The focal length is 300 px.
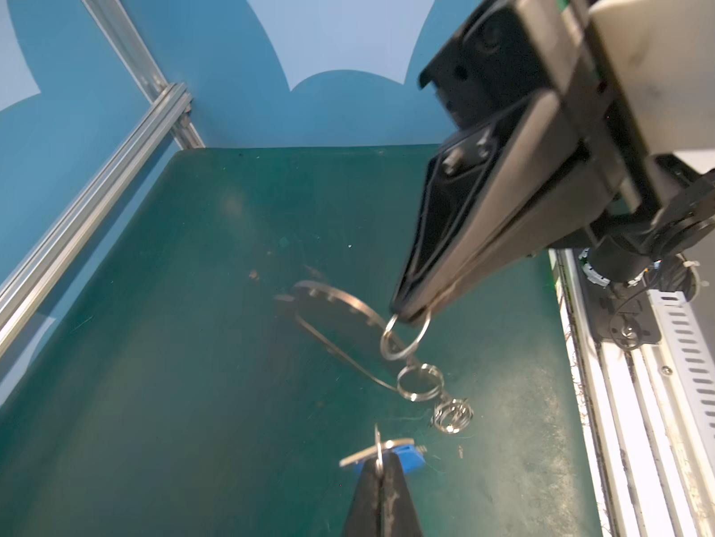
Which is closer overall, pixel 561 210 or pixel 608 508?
pixel 561 210

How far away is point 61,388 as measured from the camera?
0.41m

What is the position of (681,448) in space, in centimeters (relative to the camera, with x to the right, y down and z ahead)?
(33.2, 17.0, 26.8)

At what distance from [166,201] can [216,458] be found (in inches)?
17.89

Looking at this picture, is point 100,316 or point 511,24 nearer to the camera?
point 511,24

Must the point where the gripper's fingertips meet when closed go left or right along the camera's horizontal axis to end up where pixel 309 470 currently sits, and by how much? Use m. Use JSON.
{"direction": "left", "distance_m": 0.056}

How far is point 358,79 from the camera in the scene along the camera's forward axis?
0.57 m

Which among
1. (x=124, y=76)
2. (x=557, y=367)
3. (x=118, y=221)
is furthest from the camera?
(x=124, y=76)

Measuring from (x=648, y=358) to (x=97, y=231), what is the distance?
79.0cm

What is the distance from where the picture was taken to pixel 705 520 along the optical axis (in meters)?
0.23

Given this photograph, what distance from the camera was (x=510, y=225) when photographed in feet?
0.34

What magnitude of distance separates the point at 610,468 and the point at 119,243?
0.76m

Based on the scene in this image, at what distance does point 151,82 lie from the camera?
61.7cm

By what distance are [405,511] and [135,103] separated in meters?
0.76

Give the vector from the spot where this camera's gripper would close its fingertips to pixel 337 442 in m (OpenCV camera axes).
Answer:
(-0.027, 0.122, 0.232)

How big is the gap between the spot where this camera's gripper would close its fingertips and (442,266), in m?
0.07

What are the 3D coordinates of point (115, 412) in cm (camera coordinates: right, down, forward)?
(-30.0, 16.7, 38.1)

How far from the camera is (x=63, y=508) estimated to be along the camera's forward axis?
32.8 cm

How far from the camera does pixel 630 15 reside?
8.9 cm

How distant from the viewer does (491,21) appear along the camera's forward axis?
0.10m

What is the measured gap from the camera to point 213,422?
35.4 centimetres

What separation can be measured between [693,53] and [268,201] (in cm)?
54.3

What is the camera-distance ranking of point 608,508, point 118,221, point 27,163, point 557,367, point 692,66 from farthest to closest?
point 118,221 > point 27,163 > point 557,367 > point 608,508 > point 692,66

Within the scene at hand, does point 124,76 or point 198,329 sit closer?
point 198,329

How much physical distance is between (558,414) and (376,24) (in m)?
0.57

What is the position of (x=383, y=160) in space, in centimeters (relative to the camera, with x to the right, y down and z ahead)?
(5.1, -18.6, 58.2)

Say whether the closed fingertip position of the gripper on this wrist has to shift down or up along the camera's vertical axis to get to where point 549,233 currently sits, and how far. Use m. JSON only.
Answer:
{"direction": "up", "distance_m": 0.070}
